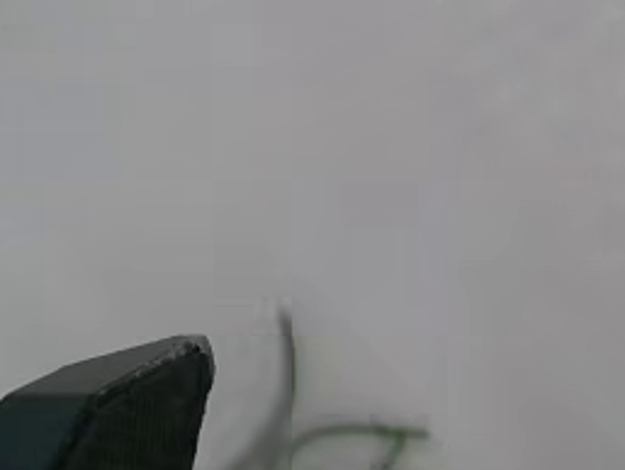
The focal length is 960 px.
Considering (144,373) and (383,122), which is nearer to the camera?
(144,373)

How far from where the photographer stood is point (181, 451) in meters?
0.09

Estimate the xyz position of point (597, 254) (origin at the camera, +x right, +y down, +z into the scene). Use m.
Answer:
(0.072, 0.005, 0.235)

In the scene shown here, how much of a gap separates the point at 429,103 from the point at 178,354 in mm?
180

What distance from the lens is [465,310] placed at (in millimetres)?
221

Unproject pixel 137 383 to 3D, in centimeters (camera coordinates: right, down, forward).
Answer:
(-1.5, 1.3, 8.4)

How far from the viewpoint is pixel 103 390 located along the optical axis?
7.9 centimetres

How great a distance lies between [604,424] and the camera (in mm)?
204

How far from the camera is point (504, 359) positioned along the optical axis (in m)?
0.21

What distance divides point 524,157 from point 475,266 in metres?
0.04

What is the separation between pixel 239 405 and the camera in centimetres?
20.4

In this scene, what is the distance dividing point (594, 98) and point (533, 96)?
0.02 metres

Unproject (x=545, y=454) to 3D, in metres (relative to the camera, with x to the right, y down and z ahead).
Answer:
(0.050, 0.047, 0.199)

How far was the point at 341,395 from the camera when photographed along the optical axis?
206 millimetres

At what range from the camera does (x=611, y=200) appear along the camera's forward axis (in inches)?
9.73

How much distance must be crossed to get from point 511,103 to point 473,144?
21 mm

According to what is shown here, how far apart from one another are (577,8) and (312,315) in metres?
0.14

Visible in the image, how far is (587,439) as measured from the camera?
0.20 m
